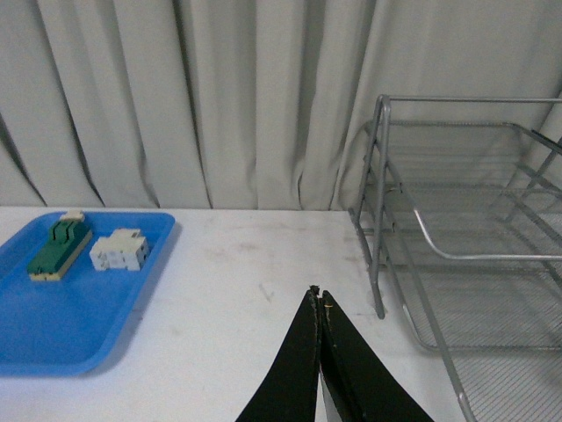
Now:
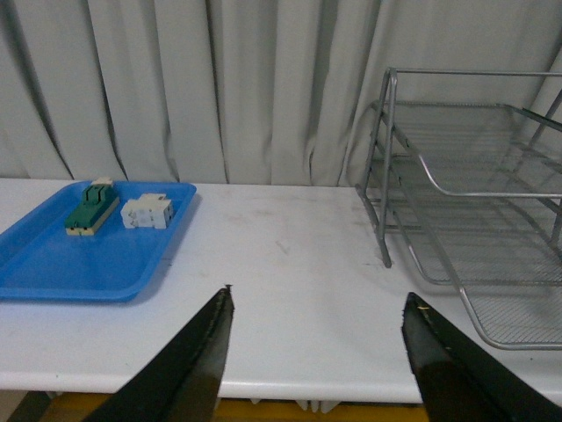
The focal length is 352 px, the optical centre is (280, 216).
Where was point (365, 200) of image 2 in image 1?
[358, 229]
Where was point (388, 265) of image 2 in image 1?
[381, 316]
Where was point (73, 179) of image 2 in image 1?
[45, 206]
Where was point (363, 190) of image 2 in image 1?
[357, 216]
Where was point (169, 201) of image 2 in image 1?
[143, 239]
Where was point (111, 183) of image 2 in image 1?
[81, 217]
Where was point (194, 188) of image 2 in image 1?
[173, 219]
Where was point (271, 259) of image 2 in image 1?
[253, 309]
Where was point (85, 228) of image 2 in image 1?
[50, 273]
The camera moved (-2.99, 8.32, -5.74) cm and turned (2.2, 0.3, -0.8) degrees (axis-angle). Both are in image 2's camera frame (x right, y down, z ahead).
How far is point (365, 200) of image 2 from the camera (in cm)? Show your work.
Same point in image 1: (358, 229)
Lens distortion: small
With the camera's turn undone = (358, 229) rotated by (-2.2, -0.3, 0.8) degrees = (356, 244)
Parallax in y = 244 - 200 = 44 px
Pixels from centre = 244 - 216 = 28 px
Depth = (focal length * move down - pixels from centre * move ahead) / parallax = (352 * 8.32 - 28 * (-5.74)) / 44 = (2928.64 - (-160.72)) / 44 = 3089.36 / 44 = 70.2 cm
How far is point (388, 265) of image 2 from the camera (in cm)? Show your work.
Same point in image 1: (381, 316)
Lens distortion: small
With the camera's turn undone = (381, 316) rotated by (-2.2, -0.3, 0.8) degrees = (379, 332)
Parallax in y = 332 - 265 = 67 px
Pixels from centre = 332 - 216 = 116 px
Depth = (focal length * move down - pixels from centre * move ahead) / parallax = (352 * 8.32 - 116 * (-5.74)) / 67 = (2928.64 - (-665.84)) / 67 = 3594.48 / 67 = 53.6 cm
